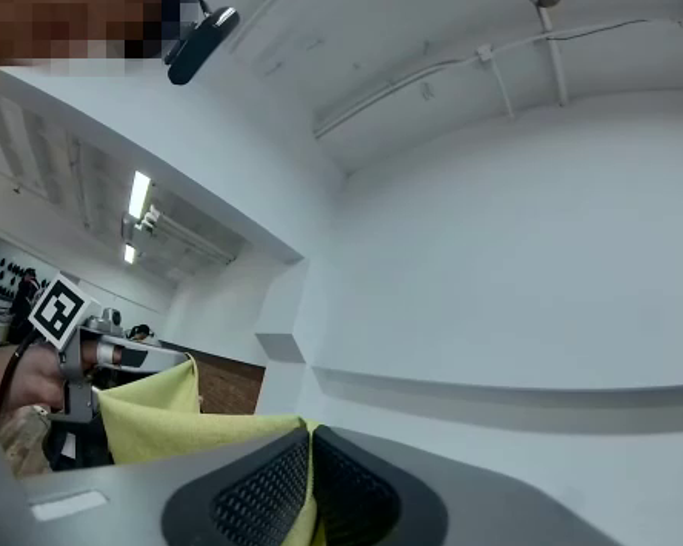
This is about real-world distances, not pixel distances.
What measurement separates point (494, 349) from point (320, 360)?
838 millimetres

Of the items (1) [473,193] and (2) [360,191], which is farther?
(2) [360,191]

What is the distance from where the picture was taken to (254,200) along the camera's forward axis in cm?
125.2

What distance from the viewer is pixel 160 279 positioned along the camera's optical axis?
518.5 cm

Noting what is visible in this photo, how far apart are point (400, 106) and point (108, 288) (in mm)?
6830

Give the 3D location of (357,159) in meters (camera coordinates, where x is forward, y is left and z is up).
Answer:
(1.862, -0.141, 0.934)

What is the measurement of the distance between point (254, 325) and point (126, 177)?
9.744 ft

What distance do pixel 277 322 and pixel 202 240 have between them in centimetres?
224.9

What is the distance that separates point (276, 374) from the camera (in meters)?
1.31

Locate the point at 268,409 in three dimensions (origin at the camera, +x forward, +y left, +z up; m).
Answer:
(1.198, 0.439, -0.826)

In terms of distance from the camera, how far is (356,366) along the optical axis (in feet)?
3.39

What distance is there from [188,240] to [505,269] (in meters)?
3.38

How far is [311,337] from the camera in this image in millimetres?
1256

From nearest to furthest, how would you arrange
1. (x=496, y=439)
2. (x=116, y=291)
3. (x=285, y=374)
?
(x=496, y=439), (x=285, y=374), (x=116, y=291)

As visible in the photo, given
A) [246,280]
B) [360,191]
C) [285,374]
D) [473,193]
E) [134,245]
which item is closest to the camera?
[473,193]

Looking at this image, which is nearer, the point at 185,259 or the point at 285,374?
the point at 285,374

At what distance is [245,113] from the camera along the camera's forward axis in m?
1.30

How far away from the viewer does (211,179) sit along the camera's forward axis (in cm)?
106.8

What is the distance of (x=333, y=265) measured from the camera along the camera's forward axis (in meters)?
1.53

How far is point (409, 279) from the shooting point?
1106 mm

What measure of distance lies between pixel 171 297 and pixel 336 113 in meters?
6.15

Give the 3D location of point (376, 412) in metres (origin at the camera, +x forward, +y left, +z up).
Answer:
(0.999, -0.184, -0.677)

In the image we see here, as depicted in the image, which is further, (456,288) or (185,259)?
(185,259)
